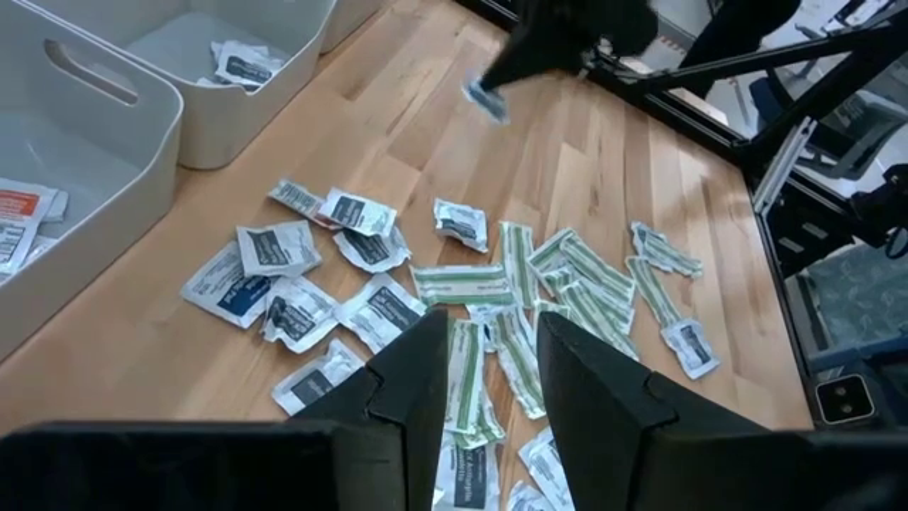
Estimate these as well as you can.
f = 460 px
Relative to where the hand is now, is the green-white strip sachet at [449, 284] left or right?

Pretty sure it's left.

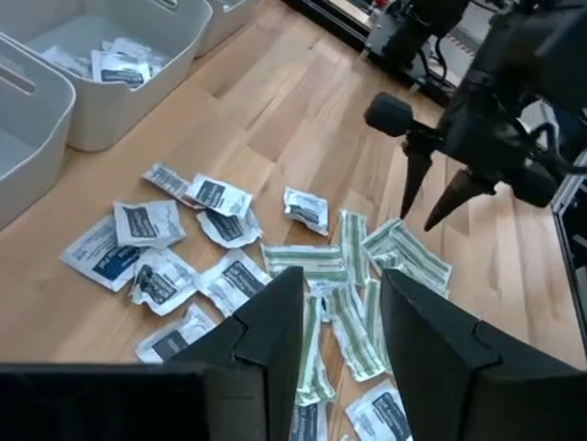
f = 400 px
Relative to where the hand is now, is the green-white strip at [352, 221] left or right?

Pretty sure it's right.

